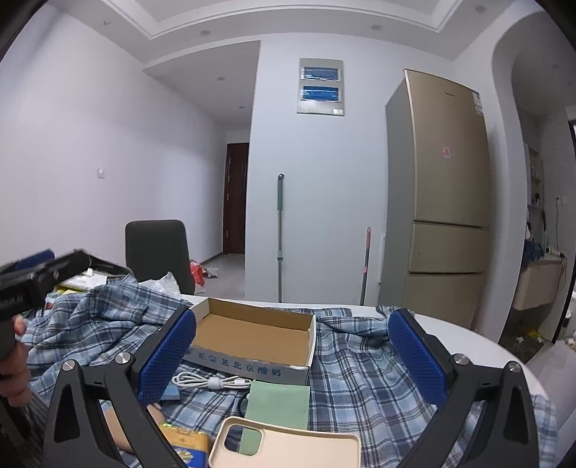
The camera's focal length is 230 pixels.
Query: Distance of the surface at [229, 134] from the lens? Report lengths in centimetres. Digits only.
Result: 410.8
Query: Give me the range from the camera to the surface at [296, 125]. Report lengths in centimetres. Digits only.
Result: 143.7
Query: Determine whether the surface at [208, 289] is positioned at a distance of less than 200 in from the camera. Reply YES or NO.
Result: YES
